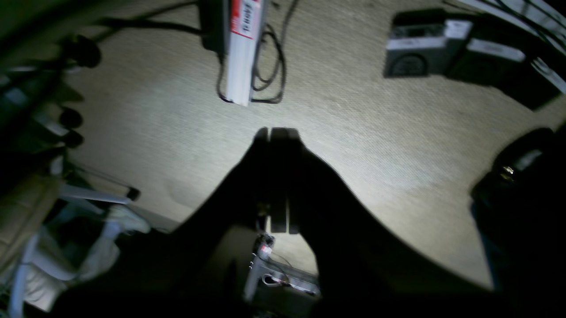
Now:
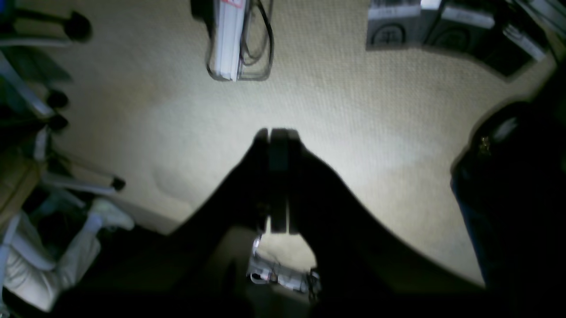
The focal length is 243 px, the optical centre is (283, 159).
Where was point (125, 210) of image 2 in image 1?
[141, 215]
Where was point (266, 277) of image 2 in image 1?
[278, 280]
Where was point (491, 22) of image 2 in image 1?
[522, 55]
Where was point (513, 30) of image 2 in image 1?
[542, 64]
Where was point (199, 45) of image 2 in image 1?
[209, 68]
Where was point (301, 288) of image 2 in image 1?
[313, 290]
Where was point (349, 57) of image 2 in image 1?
[364, 82]
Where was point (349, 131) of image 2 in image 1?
[363, 152]
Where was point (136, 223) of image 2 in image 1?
[152, 227]
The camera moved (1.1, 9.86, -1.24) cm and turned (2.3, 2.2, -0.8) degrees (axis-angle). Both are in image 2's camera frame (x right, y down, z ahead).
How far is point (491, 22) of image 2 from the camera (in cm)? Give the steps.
Same point in image 1: (522, 55)
Lens distortion: small
Without the rotation = (522, 55) rotated by (-2.3, -2.2, 0.8) degrees = (502, 73)
Shift in y = 73 − 22 = 51 px
Pixels from centre = 73 − 159 = -86 px
Depth = (focal length × move down − pixels from centre × move ahead) / shift = (243 × 9.86 − (-86) × (-1.24)) / 51 = (2395.98 − 106.64) / 51 = 2289.34 / 51 = 44.9 cm
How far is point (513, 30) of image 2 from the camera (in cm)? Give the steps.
Same point in image 1: (542, 64)
Lens distortion: too large to triangulate
Depth by eye ≈ 45.1 cm
